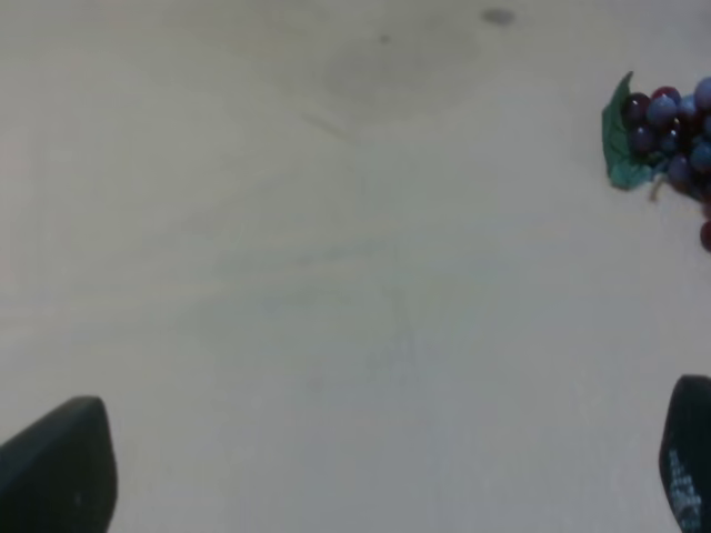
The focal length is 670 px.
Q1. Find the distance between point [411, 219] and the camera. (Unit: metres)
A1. 0.431 m.

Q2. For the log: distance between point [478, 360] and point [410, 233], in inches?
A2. Looks like 3.6 in.

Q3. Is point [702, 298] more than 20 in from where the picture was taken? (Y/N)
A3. N

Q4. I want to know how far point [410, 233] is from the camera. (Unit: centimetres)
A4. I'd say 42.5 cm.

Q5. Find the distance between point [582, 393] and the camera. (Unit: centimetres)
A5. It's about 37.5 cm away.

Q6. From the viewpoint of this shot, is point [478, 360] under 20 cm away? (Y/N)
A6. N

